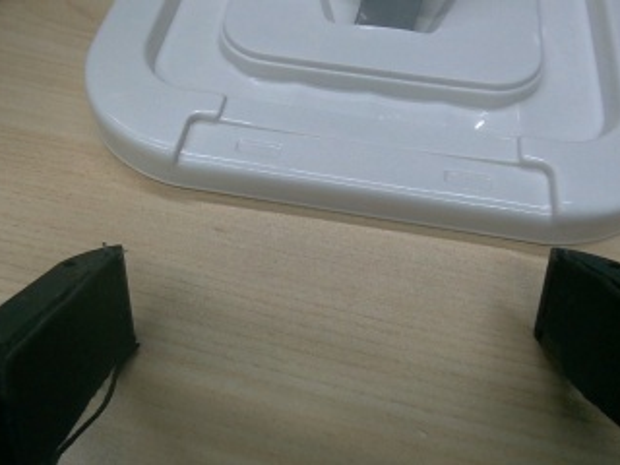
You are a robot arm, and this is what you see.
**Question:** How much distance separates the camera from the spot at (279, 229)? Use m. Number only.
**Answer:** 0.108

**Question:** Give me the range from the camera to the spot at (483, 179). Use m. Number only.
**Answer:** 0.105

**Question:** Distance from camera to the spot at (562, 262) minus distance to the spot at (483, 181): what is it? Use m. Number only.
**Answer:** -0.028

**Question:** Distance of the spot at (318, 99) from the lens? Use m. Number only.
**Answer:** 0.121

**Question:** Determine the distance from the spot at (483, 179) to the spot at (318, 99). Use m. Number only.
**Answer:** 0.050

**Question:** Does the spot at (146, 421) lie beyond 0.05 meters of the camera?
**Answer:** yes

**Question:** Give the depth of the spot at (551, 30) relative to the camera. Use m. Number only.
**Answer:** 0.135

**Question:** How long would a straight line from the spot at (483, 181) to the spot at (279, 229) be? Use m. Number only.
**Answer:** 0.052

